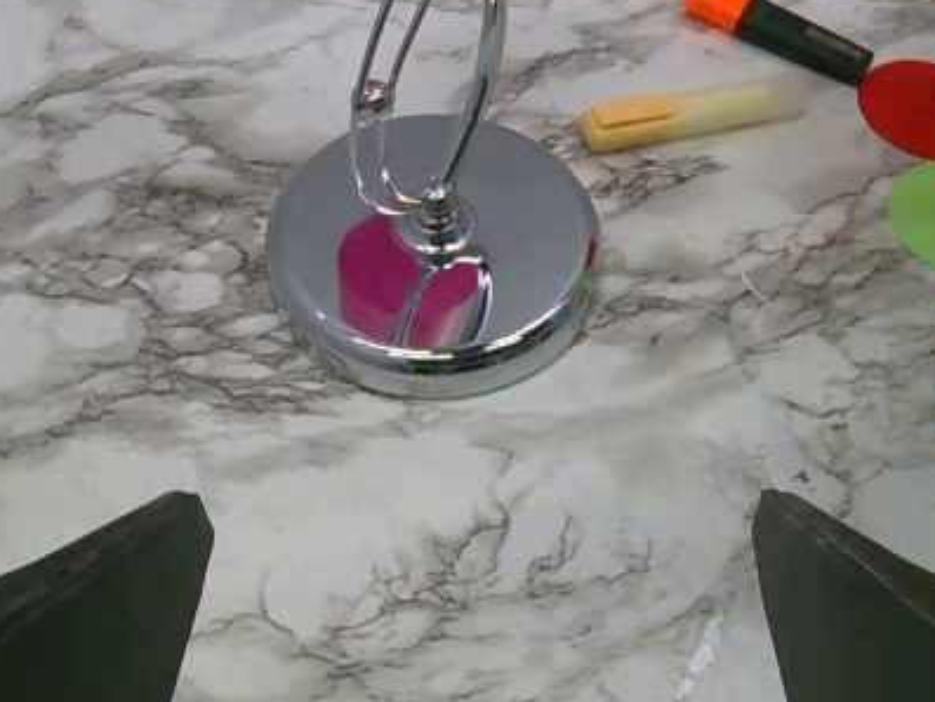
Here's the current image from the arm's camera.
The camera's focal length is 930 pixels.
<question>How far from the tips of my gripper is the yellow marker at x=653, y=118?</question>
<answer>34.6 cm</answer>
